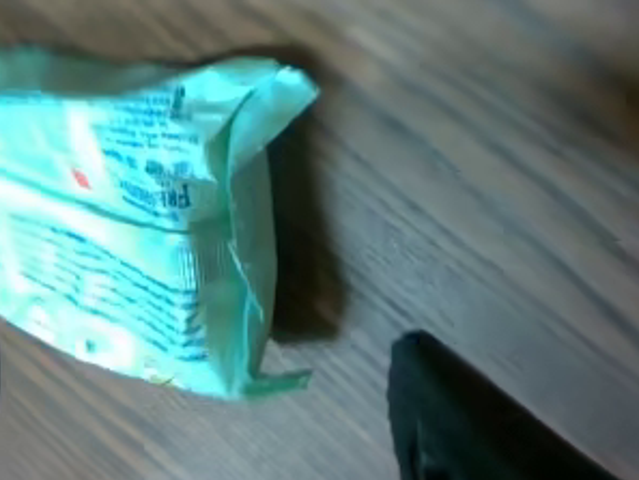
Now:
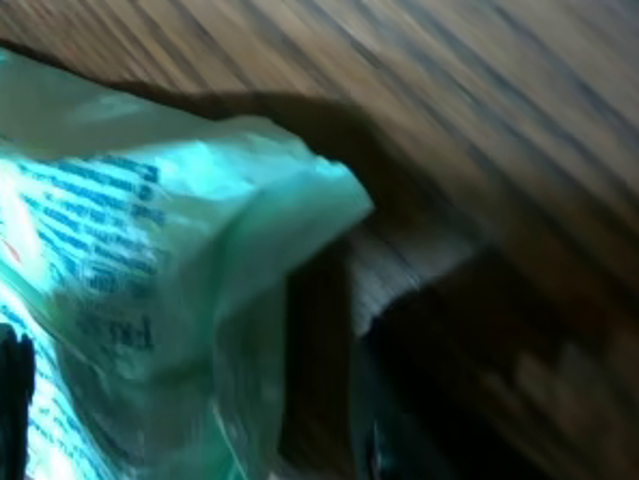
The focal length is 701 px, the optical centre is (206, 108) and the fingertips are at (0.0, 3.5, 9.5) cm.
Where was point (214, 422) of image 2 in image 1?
[233, 262]
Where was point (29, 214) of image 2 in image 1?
[96, 138]
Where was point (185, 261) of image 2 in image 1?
[208, 141]
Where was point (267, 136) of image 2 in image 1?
[252, 59]
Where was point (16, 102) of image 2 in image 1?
[70, 75]
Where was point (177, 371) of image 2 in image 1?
[207, 219]
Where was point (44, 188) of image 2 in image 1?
[108, 114]
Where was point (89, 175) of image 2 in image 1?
[139, 99]
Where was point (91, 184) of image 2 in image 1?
[141, 104]
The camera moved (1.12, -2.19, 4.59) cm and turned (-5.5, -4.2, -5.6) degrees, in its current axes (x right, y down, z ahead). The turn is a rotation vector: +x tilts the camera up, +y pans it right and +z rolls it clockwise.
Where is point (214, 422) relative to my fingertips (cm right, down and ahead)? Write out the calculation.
In image 1: (233, 262)
Lens distortion: small
With the camera's turn undone = (233, 262) rotated by (5.5, 4.2, 5.6) degrees = (272, 198)
Disparity in y = 198 - 422 = -224 px
Pixels from centre = 198 - 108 = 90 px
Depth = (focal length · move down - pixels from centre · move ahead) / disparity = (701 · (-2.19) - 90 · 4.59) / (-224) = (-1535.19 - 413.1) / (-224) = -1948.29 / (-224) = 8.7 cm
Right of the camera = (x - centre x) · depth / focal length = (214 - 206) · 8.7 / 701 = 0.1 cm
Down from the camera = (y - centre y) · depth / focal length = (422 - 108) · 8.7 / 701 = 3.9 cm
From the fingertips = (right, down, depth) - fingertips = (0.1, 3.9, 8.7) - (0.0, 3.5, 9.5) = (0.1, 0.4, -0.8) cm
Between the fingers? yes
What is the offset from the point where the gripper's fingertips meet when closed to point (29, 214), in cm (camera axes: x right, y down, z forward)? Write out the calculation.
In image 1: (96, 138)
Lens distortion: small
With the camera's turn undone = (96, 138) rotated by (5.5, 4.2, 5.6) degrees = (149, 62)
Disparity in y = 62 - 214 = -152 px
Pixels from centre = 62 - 108 = -46 px
Depth = (focal length · move down - pixels from centre · move ahead) / disparity = (701 · (-2.19) - (-46) · 4.59) / (-152) = (-1535.19 - (-211.14)) / (-152) = -1324.05 / (-152) = 8.7 cm
Right of the camera = (x - centre x) · depth / focal length = (29 - 206) · 8.7 / 701 = -2.2 cm
Down from the camera = (y - centre y) · depth / focal length = (214 - 108) · 8.7 / 701 = 1.3 cm
From the fingertips = (right, down, depth) - fingertips = (-2.2, 1.3, 8.7) - (0.0, 3.5, 9.5) = (-2.2, -2.2, -0.8) cm
Between the fingers? no
